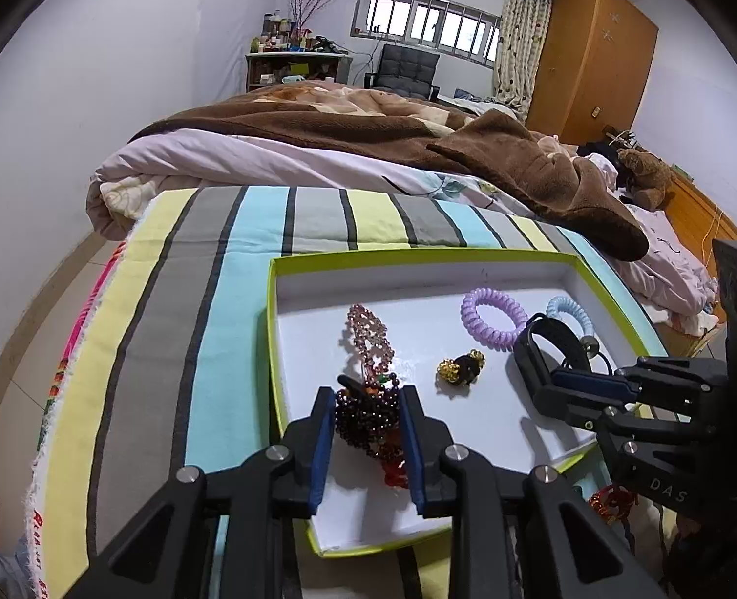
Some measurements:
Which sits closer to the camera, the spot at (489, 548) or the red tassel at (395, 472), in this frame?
the spot at (489, 548)

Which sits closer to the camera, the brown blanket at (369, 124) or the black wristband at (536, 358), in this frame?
the black wristband

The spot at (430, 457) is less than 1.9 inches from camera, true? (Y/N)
N

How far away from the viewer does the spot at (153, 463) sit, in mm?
roughly 99 millimetres

